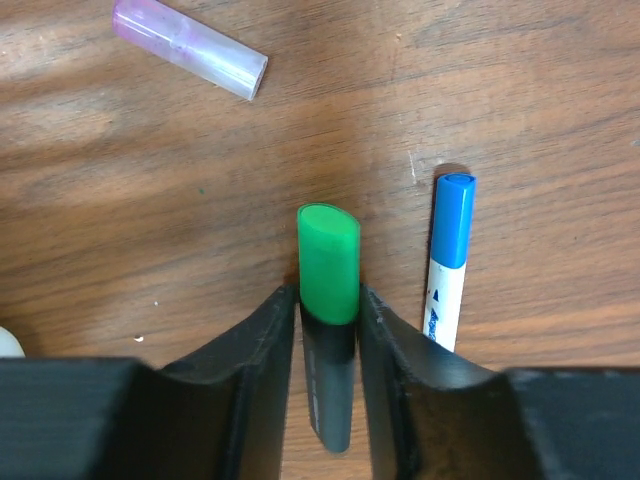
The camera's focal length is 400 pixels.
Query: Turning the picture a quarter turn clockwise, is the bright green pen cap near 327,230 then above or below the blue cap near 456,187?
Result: above
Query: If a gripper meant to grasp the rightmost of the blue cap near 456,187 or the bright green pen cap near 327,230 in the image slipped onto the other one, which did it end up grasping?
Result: the bright green pen cap
